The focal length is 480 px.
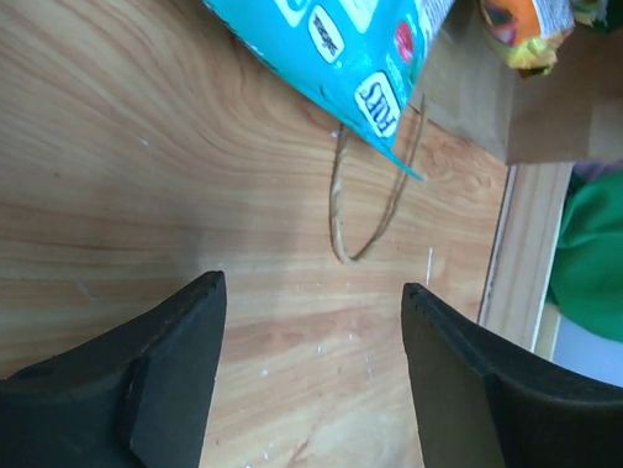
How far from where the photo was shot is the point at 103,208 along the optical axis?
0.122m

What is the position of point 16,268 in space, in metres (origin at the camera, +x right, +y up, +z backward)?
(-0.066, -0.008, -0.107)

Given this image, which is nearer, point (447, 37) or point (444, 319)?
point (444, 319)

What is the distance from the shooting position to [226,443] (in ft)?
0.589

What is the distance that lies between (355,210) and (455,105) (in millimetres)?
112

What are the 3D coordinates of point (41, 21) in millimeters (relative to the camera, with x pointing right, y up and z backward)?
(-58, 45, -102)

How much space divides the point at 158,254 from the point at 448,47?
0.713 ft

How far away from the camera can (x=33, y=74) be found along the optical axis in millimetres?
103

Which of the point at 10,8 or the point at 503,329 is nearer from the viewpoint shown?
the point at 10,8

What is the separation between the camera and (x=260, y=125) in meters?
0.165

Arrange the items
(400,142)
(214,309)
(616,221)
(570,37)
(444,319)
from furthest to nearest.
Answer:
(616,221) > (570,37) > (400,142) > (214,309) > (444,319)

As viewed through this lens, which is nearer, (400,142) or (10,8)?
(10,8)

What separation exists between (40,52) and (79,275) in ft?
0.172

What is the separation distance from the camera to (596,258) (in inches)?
20.65

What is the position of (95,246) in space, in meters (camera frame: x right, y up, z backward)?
(-0.055, -0.003, -0.122)

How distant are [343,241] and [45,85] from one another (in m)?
0.146

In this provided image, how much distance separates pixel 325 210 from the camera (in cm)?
20.9

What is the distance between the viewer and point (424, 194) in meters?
0.300

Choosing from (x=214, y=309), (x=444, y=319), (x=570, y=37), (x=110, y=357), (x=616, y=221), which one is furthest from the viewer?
(x=616, y=221)

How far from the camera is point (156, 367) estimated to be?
0.284 feet

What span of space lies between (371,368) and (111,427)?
0.226 m

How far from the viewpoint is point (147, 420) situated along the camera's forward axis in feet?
0.273

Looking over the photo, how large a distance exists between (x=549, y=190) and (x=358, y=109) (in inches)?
13.32
